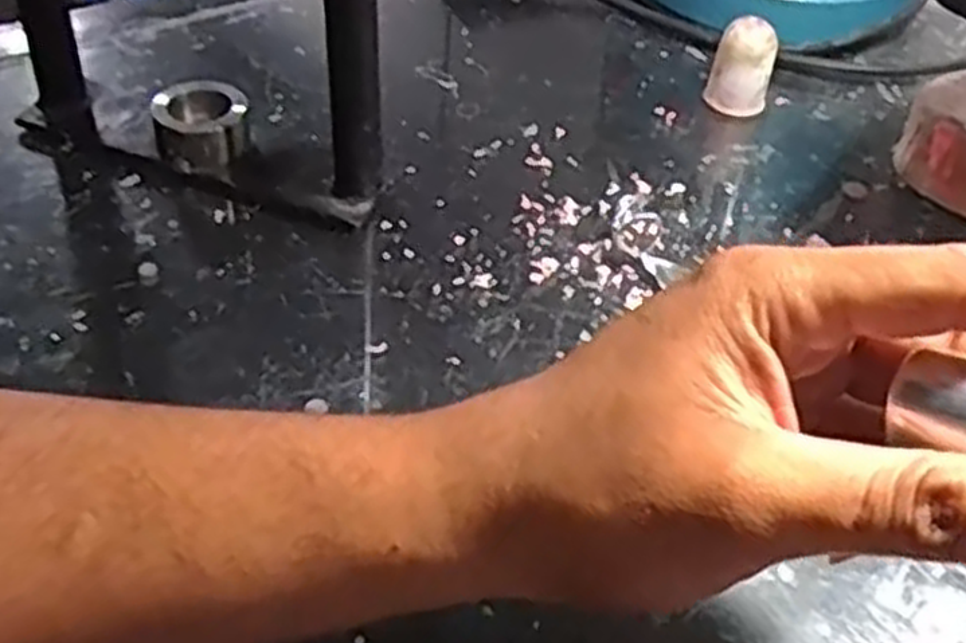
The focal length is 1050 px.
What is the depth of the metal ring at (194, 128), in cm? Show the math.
Edge pixels: (153, 127), (249, 127)
Real size ≈ 3.9 cm
Size in pixels = 249 − 153 = 96 px
Distance from the camera = focal length × real size / size in pixels = 1050 × 3.9 / 96 = 42.7 cm
